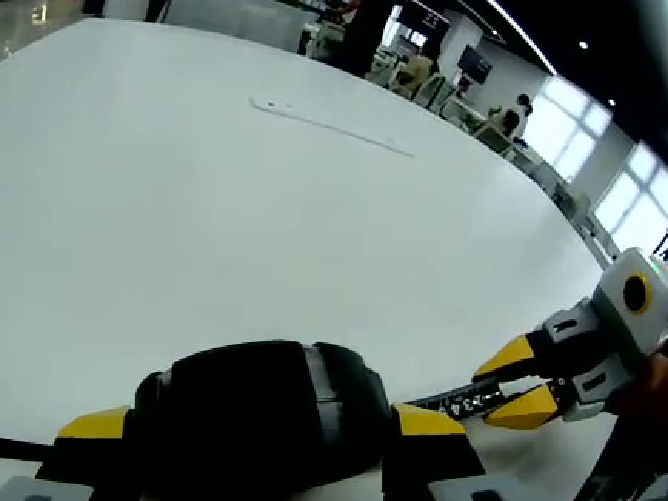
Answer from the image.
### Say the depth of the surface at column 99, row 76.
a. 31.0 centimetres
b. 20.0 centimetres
a

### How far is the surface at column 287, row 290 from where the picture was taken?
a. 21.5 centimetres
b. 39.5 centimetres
a

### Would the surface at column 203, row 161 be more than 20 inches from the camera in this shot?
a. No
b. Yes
a

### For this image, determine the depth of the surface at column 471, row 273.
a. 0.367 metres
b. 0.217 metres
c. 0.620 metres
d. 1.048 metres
a

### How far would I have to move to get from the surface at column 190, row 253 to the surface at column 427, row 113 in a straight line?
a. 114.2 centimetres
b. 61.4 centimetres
a

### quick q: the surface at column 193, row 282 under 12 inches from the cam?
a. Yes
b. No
a

